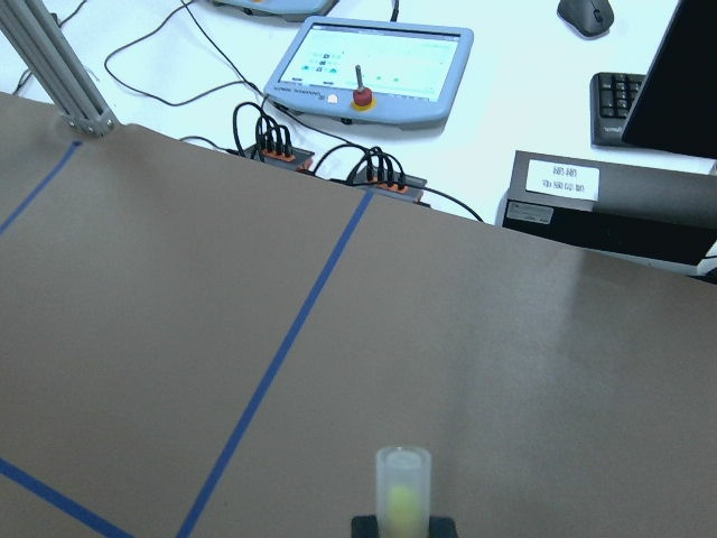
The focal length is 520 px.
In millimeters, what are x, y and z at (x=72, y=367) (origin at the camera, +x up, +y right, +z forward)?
(-99, -283, 510)

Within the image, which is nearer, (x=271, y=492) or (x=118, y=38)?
(x=271, y=492)

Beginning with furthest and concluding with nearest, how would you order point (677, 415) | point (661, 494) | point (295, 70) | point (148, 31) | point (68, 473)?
1. point (148, 31)
2. point (295, 70)
3. point (68, 473)
4. point (677, 415)
5. point (661, 494)

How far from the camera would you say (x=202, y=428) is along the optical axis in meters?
0.462

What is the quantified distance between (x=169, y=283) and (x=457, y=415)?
325mm

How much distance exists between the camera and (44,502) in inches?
17.41

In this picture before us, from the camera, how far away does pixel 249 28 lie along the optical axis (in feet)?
3.184

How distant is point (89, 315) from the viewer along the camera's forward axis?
0.541 meters

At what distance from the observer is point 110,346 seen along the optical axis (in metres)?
0.518

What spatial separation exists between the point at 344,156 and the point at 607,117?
0.377 meters

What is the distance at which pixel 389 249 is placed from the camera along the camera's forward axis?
54.1 centimetres

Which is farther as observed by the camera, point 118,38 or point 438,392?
point 118,38

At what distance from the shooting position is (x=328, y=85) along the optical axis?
2.659 feet

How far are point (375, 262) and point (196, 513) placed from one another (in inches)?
11.00

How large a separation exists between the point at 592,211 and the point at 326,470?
402 mm

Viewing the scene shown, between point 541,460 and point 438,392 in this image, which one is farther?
point 438,392

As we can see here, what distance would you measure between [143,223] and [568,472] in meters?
0.505

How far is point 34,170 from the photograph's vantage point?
0.671 m

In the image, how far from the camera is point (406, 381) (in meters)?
0.463

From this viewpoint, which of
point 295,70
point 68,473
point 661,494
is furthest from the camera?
point 295,70

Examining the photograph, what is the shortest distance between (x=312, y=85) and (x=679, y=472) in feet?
2.262

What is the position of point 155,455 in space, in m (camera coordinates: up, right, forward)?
(-0.166, -0.179, 0.453)

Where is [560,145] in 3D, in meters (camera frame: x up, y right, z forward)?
(0.172, 0.285, 0.730)
